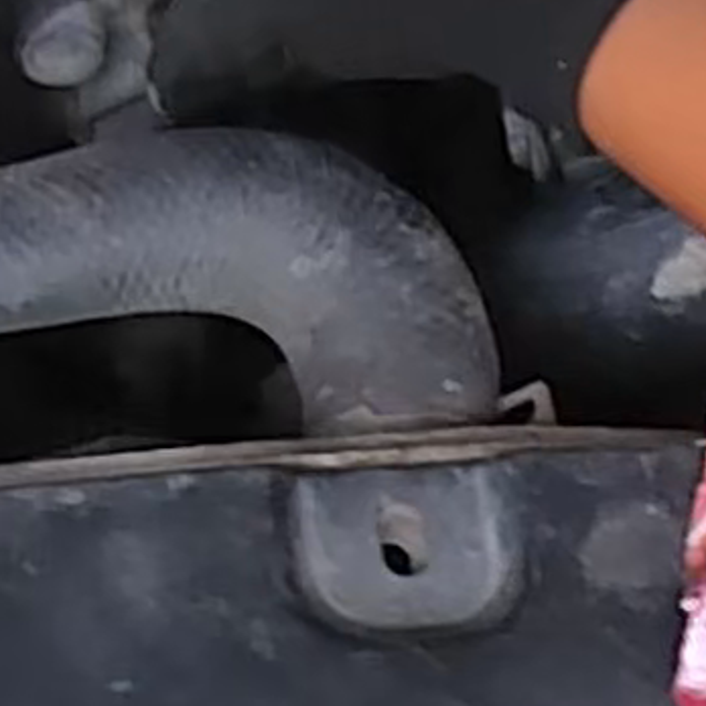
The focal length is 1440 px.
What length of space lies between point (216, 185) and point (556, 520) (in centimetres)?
10.8

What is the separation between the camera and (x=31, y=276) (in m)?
0.29

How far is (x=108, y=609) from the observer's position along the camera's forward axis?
8.67 inches

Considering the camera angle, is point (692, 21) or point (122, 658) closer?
point (122, 658)

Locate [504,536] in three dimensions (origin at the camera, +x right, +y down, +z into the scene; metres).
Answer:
(0.024, 0.030, 0.238)

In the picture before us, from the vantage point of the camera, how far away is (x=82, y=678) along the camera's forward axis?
8.40 inches

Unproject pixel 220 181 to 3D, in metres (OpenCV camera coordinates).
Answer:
(-0.028, -0.036, 0.299)

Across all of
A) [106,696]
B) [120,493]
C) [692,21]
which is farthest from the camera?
[692,21]

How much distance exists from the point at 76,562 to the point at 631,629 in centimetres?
8.6

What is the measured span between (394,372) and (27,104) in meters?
0.16

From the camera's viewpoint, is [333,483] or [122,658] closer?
[122,658]

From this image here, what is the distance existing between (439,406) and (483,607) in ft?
0.18

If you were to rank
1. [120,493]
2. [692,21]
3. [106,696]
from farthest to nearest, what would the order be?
[692,21] → [120,493] → [106,696]

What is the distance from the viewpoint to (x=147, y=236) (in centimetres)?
29.5

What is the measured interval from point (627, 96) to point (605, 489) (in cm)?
7.8

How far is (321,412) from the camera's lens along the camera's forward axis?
28.3 cm

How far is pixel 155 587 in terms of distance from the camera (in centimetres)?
22.3

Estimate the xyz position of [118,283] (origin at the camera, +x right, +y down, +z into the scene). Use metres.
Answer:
(-0.049, -0.014, 0.296)

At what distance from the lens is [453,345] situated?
28.3cm

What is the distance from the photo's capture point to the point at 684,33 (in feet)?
0.87

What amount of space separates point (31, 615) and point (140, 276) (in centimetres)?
9.6

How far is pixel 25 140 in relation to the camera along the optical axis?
0.40 m
